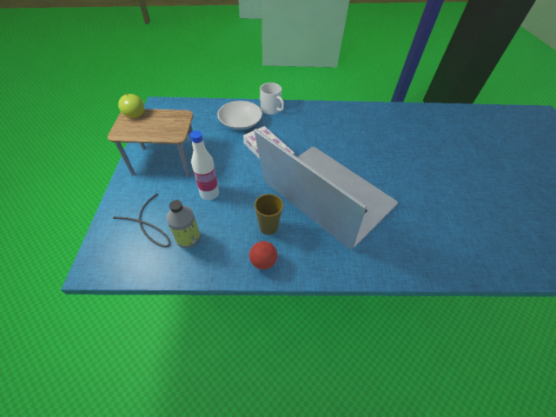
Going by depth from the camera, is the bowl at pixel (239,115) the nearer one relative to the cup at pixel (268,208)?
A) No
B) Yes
A
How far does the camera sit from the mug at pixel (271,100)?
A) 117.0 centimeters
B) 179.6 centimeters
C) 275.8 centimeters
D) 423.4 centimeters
A
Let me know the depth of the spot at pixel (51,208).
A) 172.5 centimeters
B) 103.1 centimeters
A
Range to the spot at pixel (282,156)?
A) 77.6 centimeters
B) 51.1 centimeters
A
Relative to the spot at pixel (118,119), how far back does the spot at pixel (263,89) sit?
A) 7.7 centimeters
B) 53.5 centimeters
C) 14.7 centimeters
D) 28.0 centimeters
D
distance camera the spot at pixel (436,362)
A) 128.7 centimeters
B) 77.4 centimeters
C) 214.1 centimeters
A
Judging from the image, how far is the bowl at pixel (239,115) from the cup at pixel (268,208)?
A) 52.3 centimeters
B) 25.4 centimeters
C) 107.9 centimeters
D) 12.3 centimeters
A
